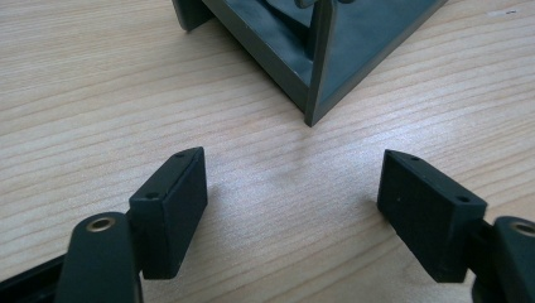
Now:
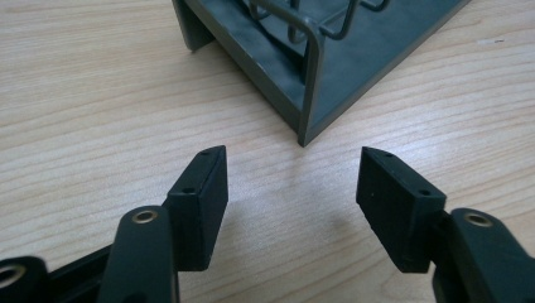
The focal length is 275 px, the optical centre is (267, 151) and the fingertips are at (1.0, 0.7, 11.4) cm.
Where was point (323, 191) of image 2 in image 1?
[335, 172]
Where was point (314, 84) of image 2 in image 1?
[324, 57]
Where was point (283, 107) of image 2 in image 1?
[288, 85]
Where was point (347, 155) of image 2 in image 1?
[358, 134]
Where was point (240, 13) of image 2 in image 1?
out of view
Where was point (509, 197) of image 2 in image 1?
[532, 172]
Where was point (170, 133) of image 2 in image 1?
[167, 116]
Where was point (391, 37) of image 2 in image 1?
[399, 9]
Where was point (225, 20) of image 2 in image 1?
out of view
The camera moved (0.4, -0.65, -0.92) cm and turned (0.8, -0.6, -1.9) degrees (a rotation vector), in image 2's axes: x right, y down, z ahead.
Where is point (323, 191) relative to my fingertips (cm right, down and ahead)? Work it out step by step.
Same point in image 1: (335, 172)
Lens distortion: small
With the camera's turn undone = (335, 172) rotated by (-0.8, 0.6, 1.9) degrees = (337, 178)
Shift in x = 337 − 323 = 14 px
Pixels from centre = 337 − 267 = 70 px
Depth = (focal length × move right − pixels from centre × move ahead) ÷ shift = (275 × 0.4 − 70 × (-0.92)) ÷ 14 = (110 − (-64.4)) ÷ 14 = 174.4 ÷ 14 = 12.5 cm
Right of the camera = (x − centre x) × depth ÷ focal length = (323 − 267) × 12.5 ÷ 275 = 2.5 cm
Down from the camera = (y − centre y) × depth ÷ focal length = (191 − 151) × 12.5 ÷ 275 = 1.8 cm
From the fingertips = (right, down, depth) − fingertips = (2.5, 1.8, 12.5) − (1.0, 0.7, 11.4) = (1.5, 1.1, 1.1) cm
Would closing now pinch that exact spot? maybe
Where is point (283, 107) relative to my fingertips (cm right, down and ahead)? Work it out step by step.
Same point in image 1: (288, 85)
Lens distortion: small
With the camera's turn undone = (288, 85) rotated by (-0.8, 0.6, 1.9) degrees = (293, 90)
Shift in y = 90 − 107 = -17 px
Pixels from centre = 90 − 151 = -61 px
Depth = (focal length × move down − pixels from centre × move ahead) ÷ shift = (275 × (-0.65) − (-61) × (-0.92)) ÷ (-17) = (-178.75 − 56.12) ÷ (-17) = -234.87 ÷ (-17) = 13.8 cm
Right of the camera = (x − centre x) × depth ÷ focal length = (283 − 267) × 13.8 ÷ 275 = 0.8 cm
Down from the camera = (y − centre y) × depth ÷ focal length = (107 − 151) × 13.8 ÷ 275 = -2.2 cm
From the fingertips = (right, down, depth) − fingertips = (0.8, -2.2, 13.8) − (1.0, 0.7, 11.4) = (-0.2, -2.9, 2.4) cm
Would closing now pinch that exact spot? no
